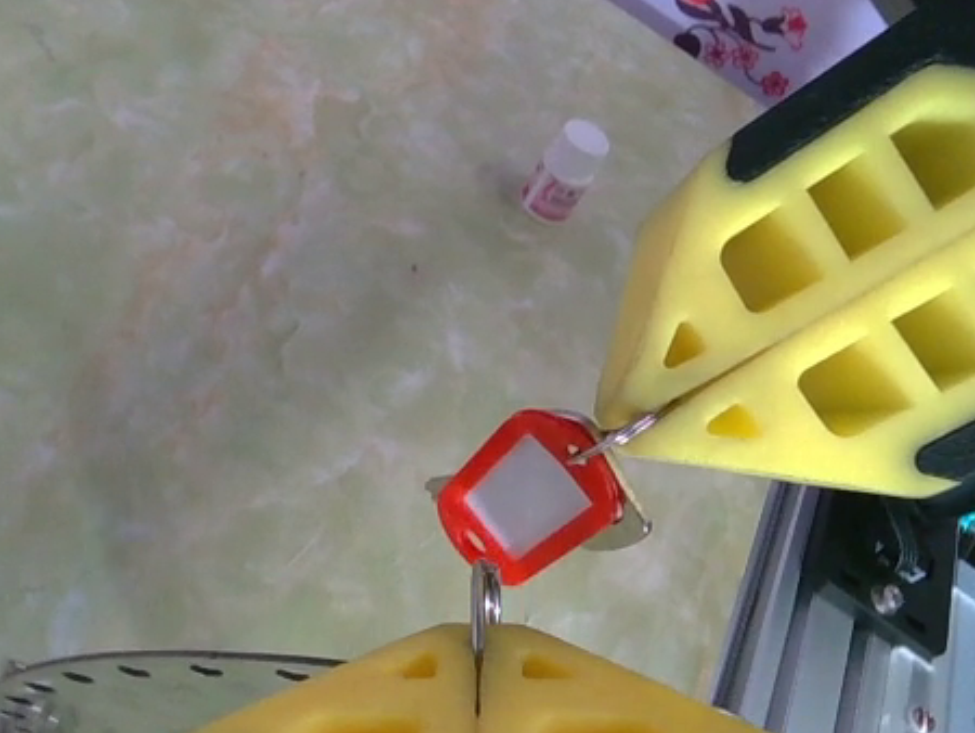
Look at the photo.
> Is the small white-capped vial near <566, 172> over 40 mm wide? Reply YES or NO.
NO
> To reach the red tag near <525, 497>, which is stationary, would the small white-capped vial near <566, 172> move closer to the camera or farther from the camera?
closer
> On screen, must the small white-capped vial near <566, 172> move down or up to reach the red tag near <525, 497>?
down
